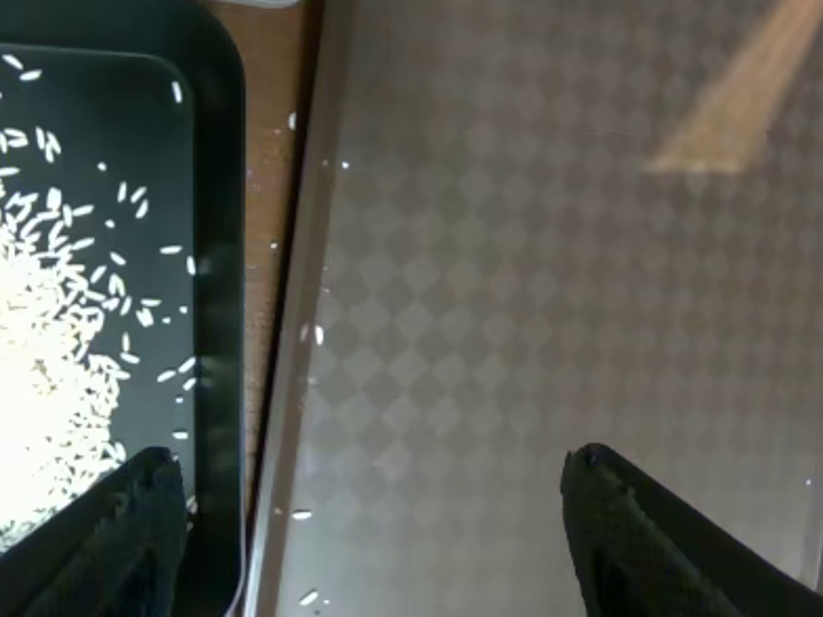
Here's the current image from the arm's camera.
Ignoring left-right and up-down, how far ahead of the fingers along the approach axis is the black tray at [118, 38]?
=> ~5.7 in
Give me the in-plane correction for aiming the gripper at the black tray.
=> 3.0 in left and 1.4 in up
